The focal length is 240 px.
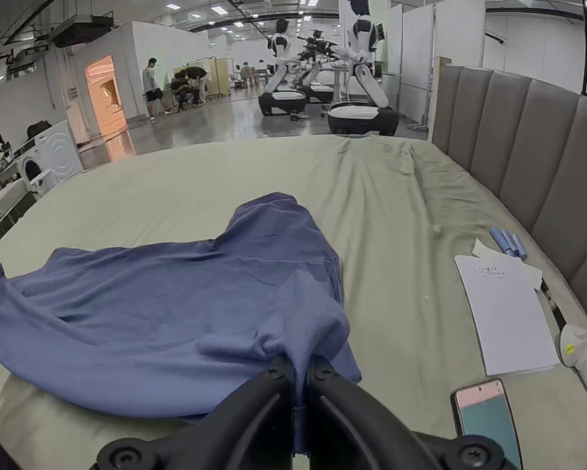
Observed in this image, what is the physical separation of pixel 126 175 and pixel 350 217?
33.85 inches

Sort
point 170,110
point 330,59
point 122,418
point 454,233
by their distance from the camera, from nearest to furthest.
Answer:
point 122,418 < point 454,233 < point 330,59 < point 170,110

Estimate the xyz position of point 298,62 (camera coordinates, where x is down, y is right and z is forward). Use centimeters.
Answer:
(-263.9, 6.4, 316.2)

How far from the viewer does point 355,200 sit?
1.672 feet

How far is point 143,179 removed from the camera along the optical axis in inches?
28.47

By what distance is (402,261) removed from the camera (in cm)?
36.0

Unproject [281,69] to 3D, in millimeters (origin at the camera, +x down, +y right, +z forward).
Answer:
(-2522, -199, 3204)

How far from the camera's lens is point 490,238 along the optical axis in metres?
0.39

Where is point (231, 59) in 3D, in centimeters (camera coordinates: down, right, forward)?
(-532.7, -186.6, 606.8)

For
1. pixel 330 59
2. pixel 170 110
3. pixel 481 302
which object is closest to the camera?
pixel 481 302

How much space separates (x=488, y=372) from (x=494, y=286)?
0.15 metres

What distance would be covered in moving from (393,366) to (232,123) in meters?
3.92

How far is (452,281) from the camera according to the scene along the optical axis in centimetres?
32.0

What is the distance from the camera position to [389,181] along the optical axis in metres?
0.58

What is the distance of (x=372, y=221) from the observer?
44.5cm

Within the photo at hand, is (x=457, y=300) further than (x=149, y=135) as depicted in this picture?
No

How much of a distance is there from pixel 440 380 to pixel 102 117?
8885mm

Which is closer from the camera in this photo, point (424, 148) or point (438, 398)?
point (438, 398)

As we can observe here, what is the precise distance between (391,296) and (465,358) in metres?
0.13

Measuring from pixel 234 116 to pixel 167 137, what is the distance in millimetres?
1258

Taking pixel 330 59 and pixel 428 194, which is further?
pixel 330 59

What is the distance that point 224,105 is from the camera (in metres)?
5.30

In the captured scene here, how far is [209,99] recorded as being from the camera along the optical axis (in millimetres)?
6274
